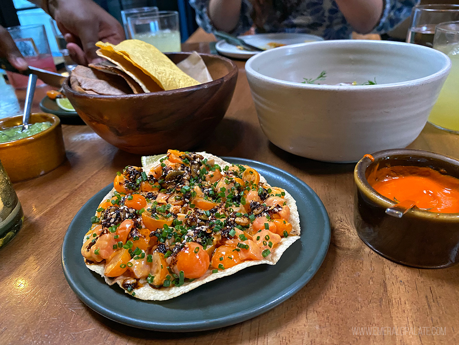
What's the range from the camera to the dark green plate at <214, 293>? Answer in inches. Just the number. 11.1
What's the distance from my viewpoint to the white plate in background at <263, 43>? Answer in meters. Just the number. 0.813
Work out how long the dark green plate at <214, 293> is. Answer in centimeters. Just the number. 17.2
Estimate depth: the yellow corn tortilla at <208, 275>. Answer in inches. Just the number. 11.4
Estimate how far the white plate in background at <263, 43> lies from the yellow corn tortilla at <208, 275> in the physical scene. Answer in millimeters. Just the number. 622
